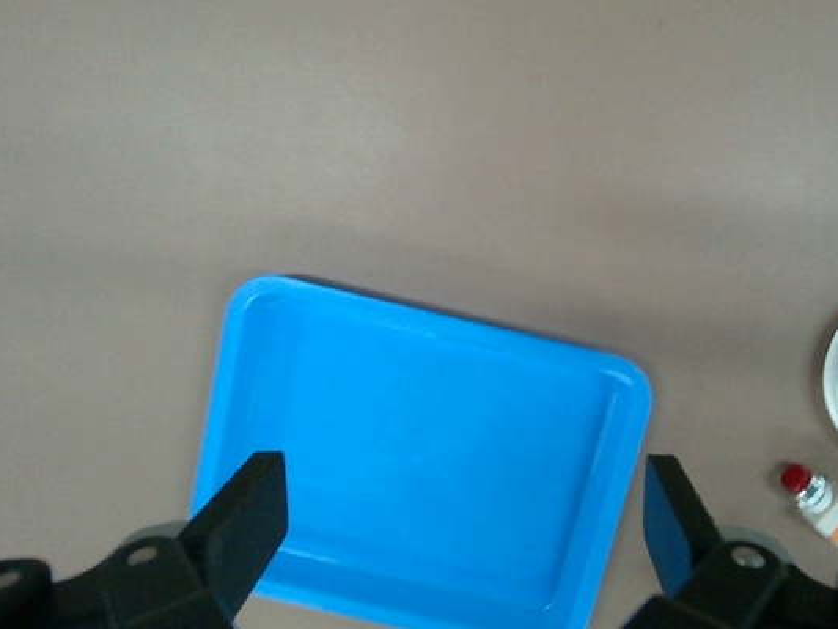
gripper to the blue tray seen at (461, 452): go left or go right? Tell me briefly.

I'd say left.

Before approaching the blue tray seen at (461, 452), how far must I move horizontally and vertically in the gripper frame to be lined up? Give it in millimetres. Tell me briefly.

Shift 25 mm to the left and 128 mm down.

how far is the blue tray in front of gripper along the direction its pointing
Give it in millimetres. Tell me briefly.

Still 330 mm.

